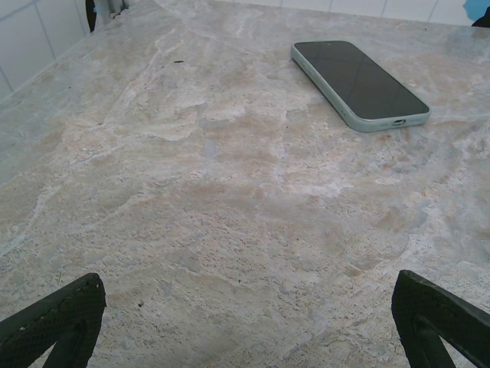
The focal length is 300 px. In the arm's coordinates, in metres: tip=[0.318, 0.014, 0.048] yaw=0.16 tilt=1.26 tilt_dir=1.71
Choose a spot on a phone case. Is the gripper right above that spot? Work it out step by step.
Phone case: pixel (364, 126)
Going straight down, the gripper lands at: (241, 337)
Offset right in the picture: about 0.093 m
Offset up in the picture: about 0.152 m
Picture right, in the arm's axes = (cos(yaw), sin(yaw)) = (cos(0.16), sin(0.16)) = (0.987, 0.159)
Picture up, in the arm's axes = (-sin(yaw), cos(yaw)) = (-0.159, 0.987)
Move = offset right * picture right + offset up * picture up = 0.093 * (0.987, 0.159) + 0.152 * (-0.159, 0.987) = (0.068, 0.165) m
Goal = tip + move = (0.318, 0.014) + (0.068, 0.165) = (0.386, 0.179) m
Length of the move = sqrt(0.068^2 + 0.165^2) = 0.178 m
Lined up (within 0.02 m)? 0.178 >= 0.02, so no
